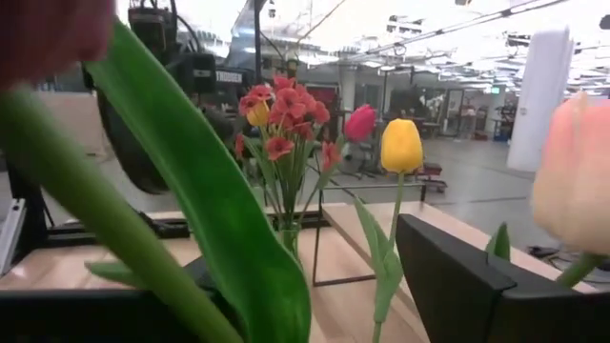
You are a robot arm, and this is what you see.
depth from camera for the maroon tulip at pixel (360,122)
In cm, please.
The maroon tulip at pixel (360,122) sits about 39.4 centimeters away.
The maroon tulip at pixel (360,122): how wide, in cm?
Probably around 4.8 centimeters.
